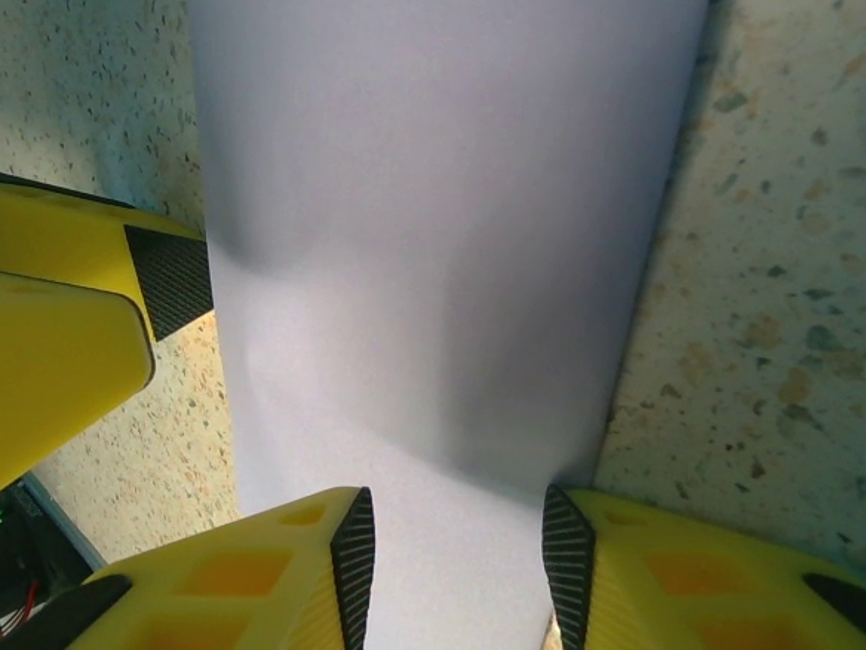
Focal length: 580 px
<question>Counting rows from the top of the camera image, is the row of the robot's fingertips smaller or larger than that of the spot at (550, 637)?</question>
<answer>Smaller</answer>
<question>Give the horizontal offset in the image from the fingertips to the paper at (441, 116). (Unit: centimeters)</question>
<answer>Left by 0.3 centimeters</answer>
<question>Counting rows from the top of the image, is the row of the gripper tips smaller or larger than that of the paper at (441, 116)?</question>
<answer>Larger</answer>
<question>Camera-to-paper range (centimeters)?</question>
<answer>8.7 centimeters</answer>
